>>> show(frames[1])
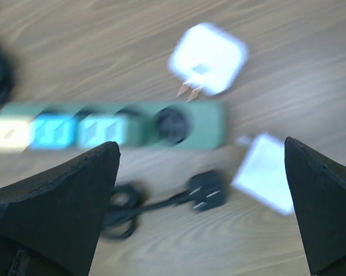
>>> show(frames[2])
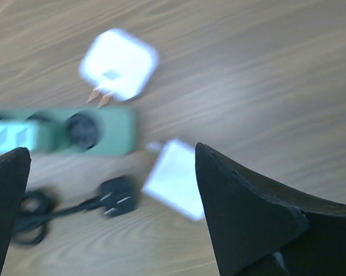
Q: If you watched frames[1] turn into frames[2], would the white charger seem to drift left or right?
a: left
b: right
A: a
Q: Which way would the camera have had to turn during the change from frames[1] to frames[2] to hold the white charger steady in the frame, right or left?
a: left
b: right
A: a
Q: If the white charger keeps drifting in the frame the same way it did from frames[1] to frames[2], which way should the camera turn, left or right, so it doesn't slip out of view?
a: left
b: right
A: a
